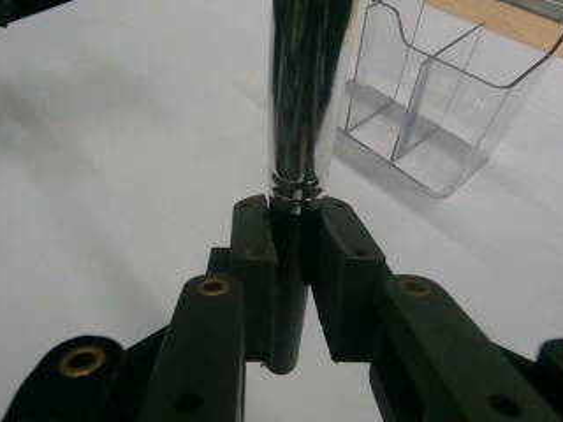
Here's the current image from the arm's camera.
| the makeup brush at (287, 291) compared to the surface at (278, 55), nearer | the surface at (278, 55) |
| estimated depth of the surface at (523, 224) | 0.245 m |
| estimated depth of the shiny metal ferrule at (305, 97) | 0.076 m |
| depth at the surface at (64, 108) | 0.313 m |
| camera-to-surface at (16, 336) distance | 0.201 m |
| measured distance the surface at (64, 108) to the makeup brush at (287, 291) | 0.302 m |
